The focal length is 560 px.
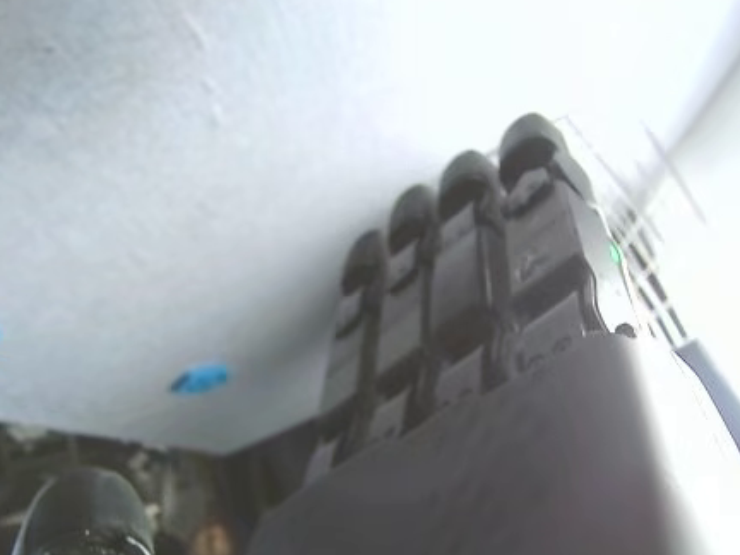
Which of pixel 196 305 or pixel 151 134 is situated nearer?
pixel 151 134

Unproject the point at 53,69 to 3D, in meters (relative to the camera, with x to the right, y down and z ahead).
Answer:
(-0.108, -0.070, 0.202)

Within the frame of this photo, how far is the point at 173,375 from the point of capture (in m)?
0.503

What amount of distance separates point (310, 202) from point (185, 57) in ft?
0.438

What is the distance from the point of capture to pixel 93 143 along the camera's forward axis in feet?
0.778

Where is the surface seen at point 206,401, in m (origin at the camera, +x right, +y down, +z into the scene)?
(-0.179, 0.136, 0.606)

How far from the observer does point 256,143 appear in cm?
27.9

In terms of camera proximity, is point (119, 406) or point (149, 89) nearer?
point (149, 89)

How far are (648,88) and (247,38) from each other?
30.2 centimetres

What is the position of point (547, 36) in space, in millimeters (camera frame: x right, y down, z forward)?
(91, -122, 306)

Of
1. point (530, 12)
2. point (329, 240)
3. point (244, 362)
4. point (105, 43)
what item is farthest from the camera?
point (244, 362)

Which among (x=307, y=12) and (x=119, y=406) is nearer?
(x=307, y=12)

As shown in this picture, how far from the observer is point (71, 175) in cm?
24.6

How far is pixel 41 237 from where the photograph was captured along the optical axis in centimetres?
27.2

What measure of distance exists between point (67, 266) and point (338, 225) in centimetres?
16.3

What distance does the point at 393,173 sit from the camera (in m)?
0.355

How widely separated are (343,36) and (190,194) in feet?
0.350

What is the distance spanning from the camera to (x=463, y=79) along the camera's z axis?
1.008 feet

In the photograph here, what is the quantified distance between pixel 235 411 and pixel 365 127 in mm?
485

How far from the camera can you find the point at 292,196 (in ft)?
1.085

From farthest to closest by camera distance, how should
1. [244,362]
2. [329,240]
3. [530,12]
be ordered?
[244,362] > [329,240] > [530,12]

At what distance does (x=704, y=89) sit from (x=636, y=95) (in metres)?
0.086

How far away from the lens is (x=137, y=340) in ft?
1.347
